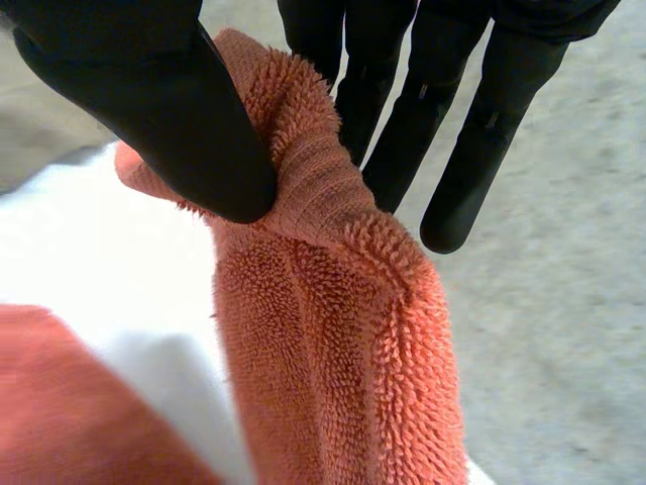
Query: How much further from the lens than pixel <101, 382> is pixel <83, 260> (cm)?
Result: approx. 10.0 centimetres
